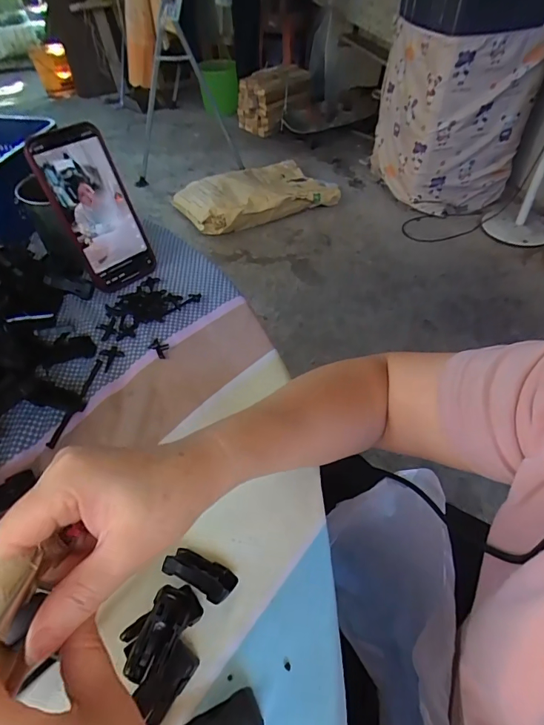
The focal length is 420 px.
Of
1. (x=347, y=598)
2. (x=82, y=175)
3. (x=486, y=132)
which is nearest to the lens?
(x=82, y=175)

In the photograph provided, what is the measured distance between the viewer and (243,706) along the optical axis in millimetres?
230

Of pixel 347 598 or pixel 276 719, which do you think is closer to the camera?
pixel 276 719

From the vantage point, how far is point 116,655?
0.245 m

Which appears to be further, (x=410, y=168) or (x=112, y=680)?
(x=410, y=168)

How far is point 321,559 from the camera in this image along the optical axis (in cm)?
28.9

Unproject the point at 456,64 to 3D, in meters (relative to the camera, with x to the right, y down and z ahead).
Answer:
(0.800, -1.296, 1.823)

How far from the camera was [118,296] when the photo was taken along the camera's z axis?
47.2 centimetres

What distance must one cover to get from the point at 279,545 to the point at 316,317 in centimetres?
138.8

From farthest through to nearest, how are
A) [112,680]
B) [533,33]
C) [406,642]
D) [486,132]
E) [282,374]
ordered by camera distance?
1. [486,132]
2. [533,33]
3. [406,642]
4. [282,374]
5. [112,680]

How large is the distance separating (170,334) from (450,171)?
2185 millimetres

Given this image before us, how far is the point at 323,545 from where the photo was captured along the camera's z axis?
0.294m

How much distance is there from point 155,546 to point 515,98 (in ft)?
8.246

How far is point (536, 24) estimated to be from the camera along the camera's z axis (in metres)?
1.762

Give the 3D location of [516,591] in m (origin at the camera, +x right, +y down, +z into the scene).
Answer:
(0.138, 0.130, 0.237)

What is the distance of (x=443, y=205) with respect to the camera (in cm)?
223.5

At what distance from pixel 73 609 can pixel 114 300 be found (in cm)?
34.7

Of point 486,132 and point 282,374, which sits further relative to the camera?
point 486,132

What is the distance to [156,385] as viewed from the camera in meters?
0.380

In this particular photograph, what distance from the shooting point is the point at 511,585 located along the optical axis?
24.5 centimetres

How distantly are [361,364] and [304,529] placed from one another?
0.143 meters

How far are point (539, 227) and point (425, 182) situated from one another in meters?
0.640

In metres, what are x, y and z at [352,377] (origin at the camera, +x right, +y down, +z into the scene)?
(0.066, 0.012, 0.344)
